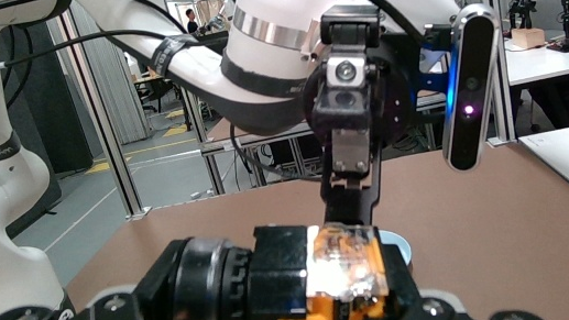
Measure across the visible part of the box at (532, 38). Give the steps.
True size ≈ 19.3 cm
Opposite edges: (512, 38), (544, 38)
Apparent size = 544 − 512 = 32 px
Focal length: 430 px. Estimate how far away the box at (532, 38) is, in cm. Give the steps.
Distance = focal length × true size ÷ apparent size = 430 × 19.3 ÷ 32 = 259.3 cm
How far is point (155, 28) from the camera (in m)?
0.413
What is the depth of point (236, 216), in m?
1.154
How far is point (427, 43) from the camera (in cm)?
26.3
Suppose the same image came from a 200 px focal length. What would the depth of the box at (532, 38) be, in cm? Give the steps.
Distance = focal length × true size ÷ apparent size = 200 × 19.3 ÷ 32 = 120.6 cm
